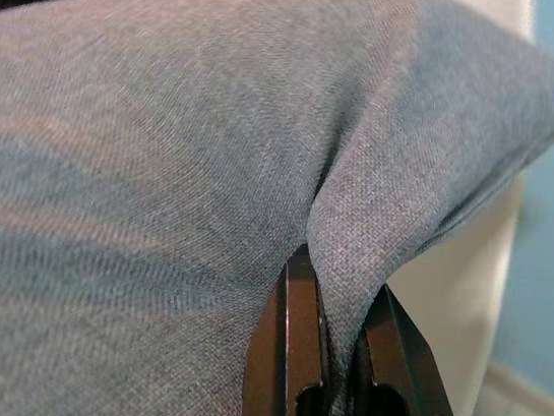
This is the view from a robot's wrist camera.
(1) Camera distance of the point at (93,19)? (Unit: metres)
Solution: 0.120 meters.
(2) I need to know: is the point at (218,280) over 0.21 meters from the camera?
Solution: no
(3) The point at (386,379) — depth? (Unit: metres)
Solution: Roughly 0.066 meters.
(4) Distance of the point at (235,284) from the lens? (Unit: metres)
Solution: Estimated at 0.097 meters.
(5) Does the point at (272,305) appear closer to the camera than the point at (172,5) in this picture?
Solution: yes
(6) camera to the point at (306,378) distance pls
(Unit: metres)
Solution: The point at (306,378) sits about 0.066 meters away.
